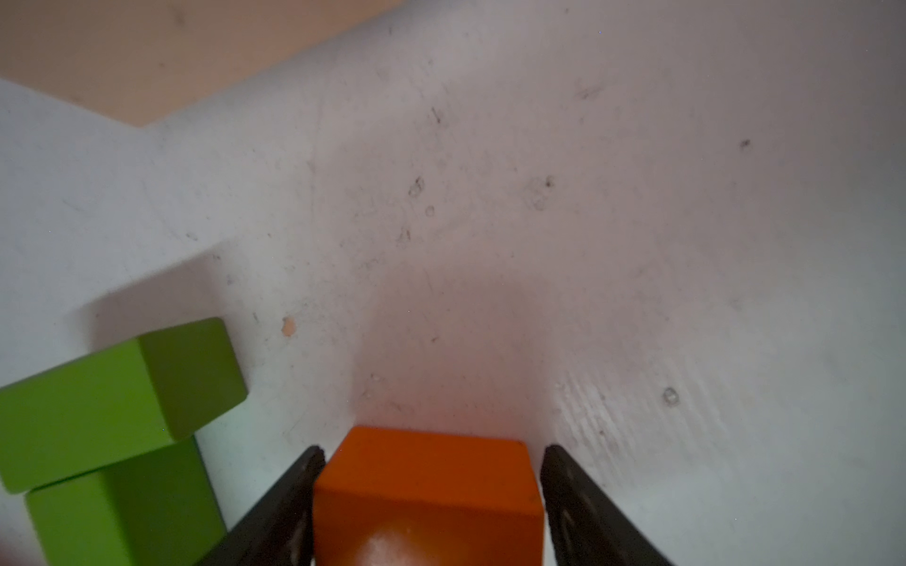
Say whether the top green block at pixel (x=127, y=399) is less than 40mm from the pincer tips. Return a boolean.
Answer:
false
Euclidean distance, fingertips → the orange block at pixel (x=420, y=498) (millimeters)? Number only.
Answer:
19
